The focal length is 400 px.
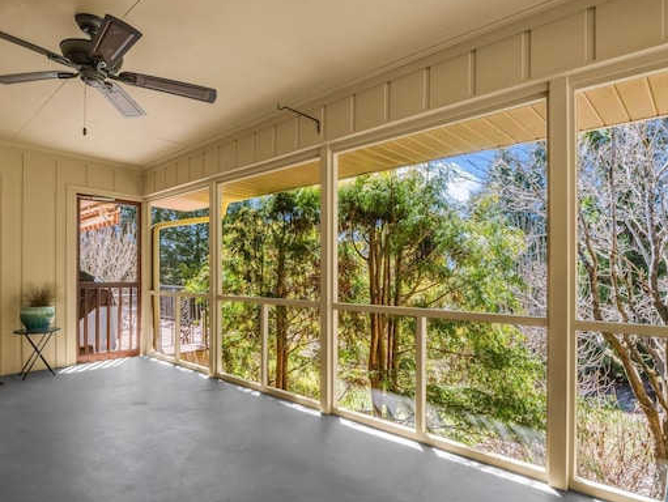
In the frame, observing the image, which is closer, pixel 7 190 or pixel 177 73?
pixel 177 73

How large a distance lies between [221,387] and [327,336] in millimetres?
1592

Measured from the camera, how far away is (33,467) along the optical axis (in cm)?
256

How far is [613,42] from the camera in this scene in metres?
2.07

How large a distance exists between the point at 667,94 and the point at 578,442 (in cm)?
214

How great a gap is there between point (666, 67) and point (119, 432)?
13.8 ft

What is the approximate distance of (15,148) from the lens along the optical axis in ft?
17.0

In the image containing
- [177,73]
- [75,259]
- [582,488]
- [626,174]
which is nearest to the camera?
[582,488]

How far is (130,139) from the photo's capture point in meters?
4.89

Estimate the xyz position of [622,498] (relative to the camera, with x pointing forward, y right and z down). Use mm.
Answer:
(1945, 1537, 1318)

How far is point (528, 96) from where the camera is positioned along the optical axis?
244 cm

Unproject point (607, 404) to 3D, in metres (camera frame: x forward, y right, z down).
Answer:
(2.43, 1.78, 1.00)

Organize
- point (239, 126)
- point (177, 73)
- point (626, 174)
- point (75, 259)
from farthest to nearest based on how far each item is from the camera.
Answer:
point (75, 259), point (239, 126), point (177, 73), point (626, 174)

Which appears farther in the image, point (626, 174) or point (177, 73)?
point (177, 73)

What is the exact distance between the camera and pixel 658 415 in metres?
2.27

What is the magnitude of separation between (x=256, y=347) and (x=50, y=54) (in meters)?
3.29

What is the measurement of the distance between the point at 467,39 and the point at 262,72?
5.02ft

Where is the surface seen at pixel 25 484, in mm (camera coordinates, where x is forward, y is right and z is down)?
(2352, -1739, 1330)

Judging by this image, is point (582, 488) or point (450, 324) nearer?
point (582, 488)

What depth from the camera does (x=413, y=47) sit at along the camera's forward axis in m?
2.78

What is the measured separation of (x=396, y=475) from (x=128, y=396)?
2921 millimetres

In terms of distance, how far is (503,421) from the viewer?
280 cm

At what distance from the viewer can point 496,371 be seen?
2.86 m
